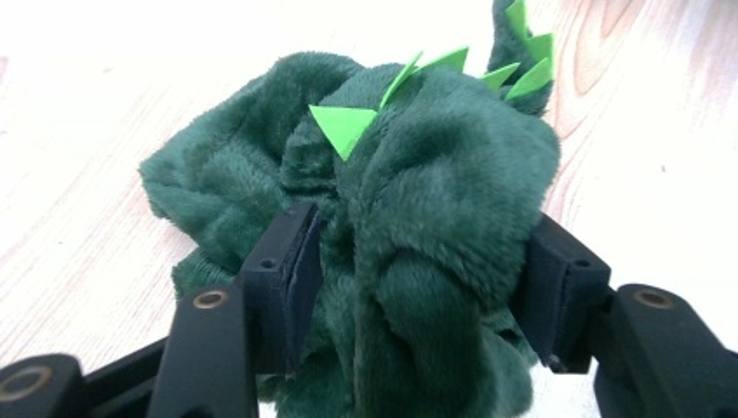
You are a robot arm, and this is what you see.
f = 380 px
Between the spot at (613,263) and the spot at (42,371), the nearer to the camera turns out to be the spot at (42,371).
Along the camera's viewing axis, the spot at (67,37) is 0.195 m out.
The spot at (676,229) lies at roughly 0.178 m from the camera.
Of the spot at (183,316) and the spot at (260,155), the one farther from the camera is the spot at (260,155).
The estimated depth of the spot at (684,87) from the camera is 0.193 m.
